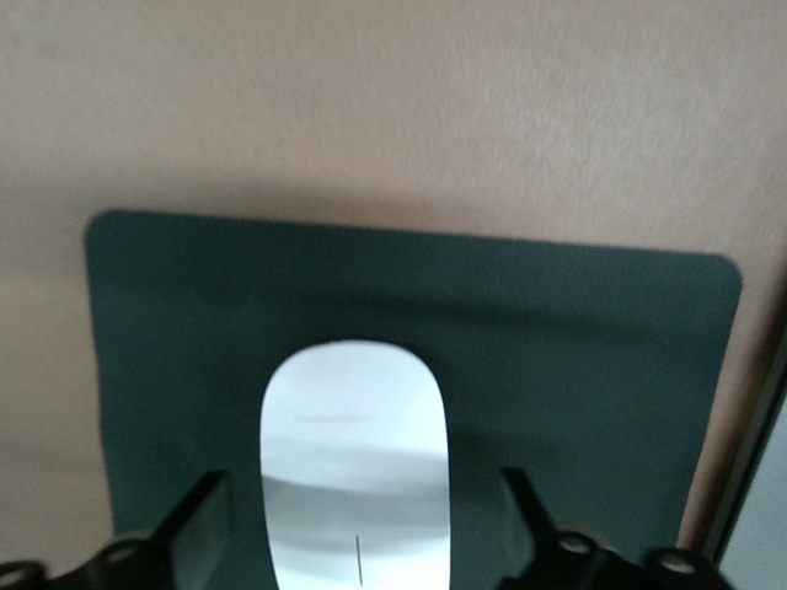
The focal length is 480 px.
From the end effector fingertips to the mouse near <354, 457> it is 0.023 meters.
